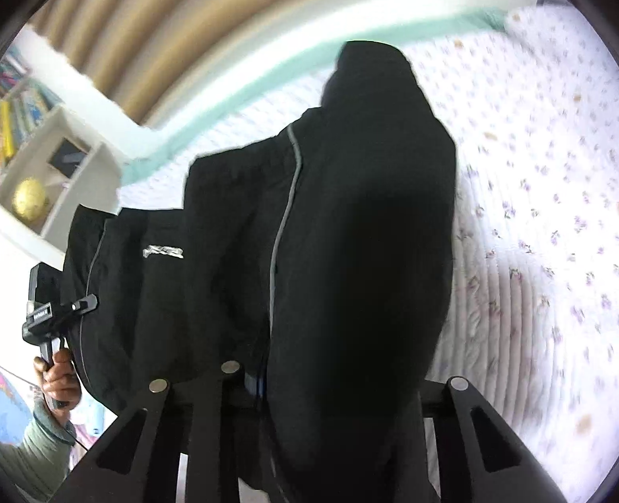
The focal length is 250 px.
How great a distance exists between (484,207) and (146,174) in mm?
1041

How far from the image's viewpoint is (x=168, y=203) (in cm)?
53.4

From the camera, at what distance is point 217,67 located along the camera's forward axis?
0.524 m

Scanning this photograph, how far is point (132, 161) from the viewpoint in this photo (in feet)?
2.964

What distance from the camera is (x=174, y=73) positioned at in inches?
19.81

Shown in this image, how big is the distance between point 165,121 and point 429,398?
3.311ft

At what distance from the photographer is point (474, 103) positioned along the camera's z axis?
21.7 cm

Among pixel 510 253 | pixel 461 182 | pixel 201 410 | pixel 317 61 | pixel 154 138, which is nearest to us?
pixel 201 410

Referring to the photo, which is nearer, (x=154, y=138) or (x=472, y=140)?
(x=472, y=140)

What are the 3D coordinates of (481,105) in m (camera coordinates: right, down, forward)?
(0.218, -0.186, 0.211)

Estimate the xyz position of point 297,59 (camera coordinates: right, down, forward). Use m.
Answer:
(-0.028, -0.472, 0.468)

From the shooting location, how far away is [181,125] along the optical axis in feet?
2.373

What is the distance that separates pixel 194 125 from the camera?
658 millimetres

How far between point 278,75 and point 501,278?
0.619 m

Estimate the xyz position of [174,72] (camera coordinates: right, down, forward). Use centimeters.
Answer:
(-39.8, -53.6, 50.0)

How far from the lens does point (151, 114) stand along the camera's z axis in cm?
64.5

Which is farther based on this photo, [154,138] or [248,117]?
[154,138]

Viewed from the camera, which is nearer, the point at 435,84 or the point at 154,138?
the point at 435,84

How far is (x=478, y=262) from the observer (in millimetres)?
159

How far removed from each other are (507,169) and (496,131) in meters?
0.063

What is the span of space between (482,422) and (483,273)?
0.471 feet

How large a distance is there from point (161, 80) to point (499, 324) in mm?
916

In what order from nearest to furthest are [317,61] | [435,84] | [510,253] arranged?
[510,253] < [435,84] < [317,61]
